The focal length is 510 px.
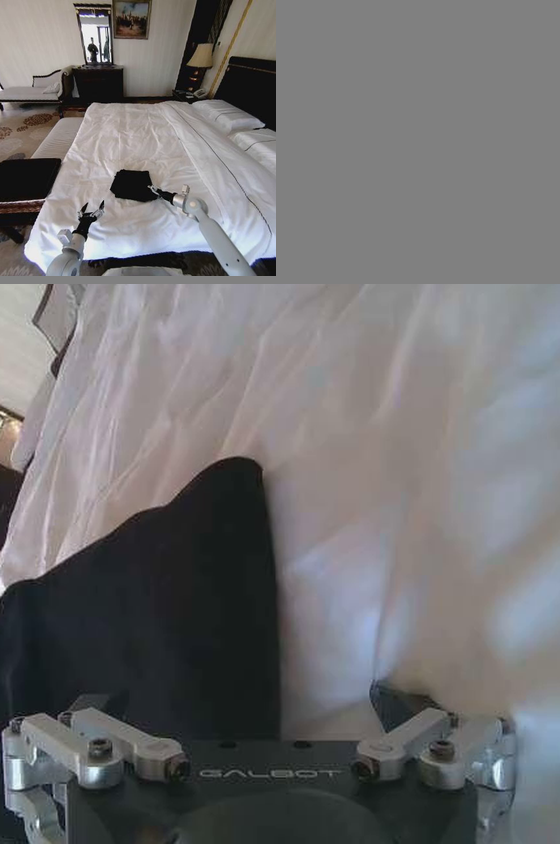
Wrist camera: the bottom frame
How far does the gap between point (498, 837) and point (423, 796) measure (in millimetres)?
45

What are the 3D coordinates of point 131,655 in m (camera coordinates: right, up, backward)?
(-0.079, -0.049, -0.264)

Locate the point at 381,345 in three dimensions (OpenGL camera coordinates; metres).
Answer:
(0.047, 0.102, -0.249)

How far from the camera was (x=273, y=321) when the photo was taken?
34.9cm

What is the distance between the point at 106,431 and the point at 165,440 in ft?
0.62

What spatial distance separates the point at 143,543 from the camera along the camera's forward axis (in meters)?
0.28

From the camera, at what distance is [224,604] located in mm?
233

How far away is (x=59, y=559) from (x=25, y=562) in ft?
0.48

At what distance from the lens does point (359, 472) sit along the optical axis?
228 millimetres

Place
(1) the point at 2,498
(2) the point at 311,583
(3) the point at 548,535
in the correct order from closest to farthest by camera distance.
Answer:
(3) the point at 548,535 → (2) the point at 311,583 → (1) the point at 2,498

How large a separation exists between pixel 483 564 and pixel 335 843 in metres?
0.11

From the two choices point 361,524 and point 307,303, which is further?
point 307,303

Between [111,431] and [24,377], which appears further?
[24,377]

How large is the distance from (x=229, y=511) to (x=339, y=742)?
14.4cm

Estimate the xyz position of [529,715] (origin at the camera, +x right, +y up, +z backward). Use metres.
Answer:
(0.068, -0.042, -0.146)

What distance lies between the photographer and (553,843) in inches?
5.21

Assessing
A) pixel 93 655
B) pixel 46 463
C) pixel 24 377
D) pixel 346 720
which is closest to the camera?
pixel 346 720

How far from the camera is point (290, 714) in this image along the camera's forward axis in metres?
0.21

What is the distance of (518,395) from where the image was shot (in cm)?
18.2

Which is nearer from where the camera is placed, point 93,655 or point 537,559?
point 537,559

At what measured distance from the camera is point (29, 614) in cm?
33.4

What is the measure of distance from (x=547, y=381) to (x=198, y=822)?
0.17 metres

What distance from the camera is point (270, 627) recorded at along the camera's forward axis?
23.0 centimetres
